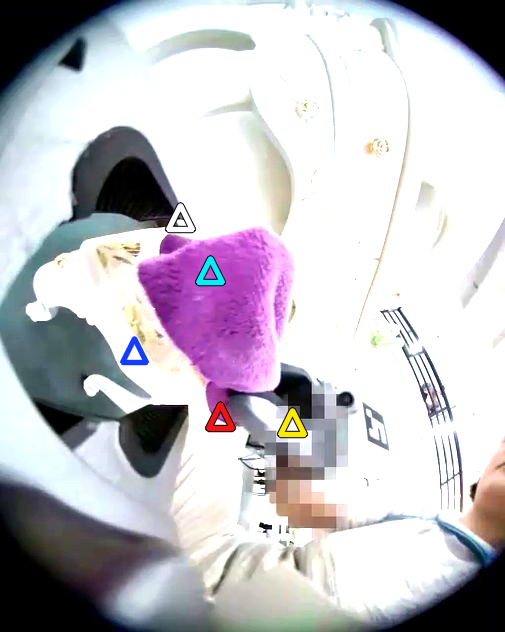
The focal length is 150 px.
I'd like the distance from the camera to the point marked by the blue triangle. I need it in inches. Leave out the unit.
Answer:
4.2
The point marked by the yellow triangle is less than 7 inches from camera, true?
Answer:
Yes.
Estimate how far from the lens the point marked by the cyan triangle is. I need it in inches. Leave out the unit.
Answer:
2.0
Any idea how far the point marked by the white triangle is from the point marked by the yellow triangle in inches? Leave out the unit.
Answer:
5.9
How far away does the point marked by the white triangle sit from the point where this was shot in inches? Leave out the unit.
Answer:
2.8
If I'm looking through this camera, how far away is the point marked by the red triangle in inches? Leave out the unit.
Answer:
4.1
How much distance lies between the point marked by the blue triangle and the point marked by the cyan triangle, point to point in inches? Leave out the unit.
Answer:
4.4
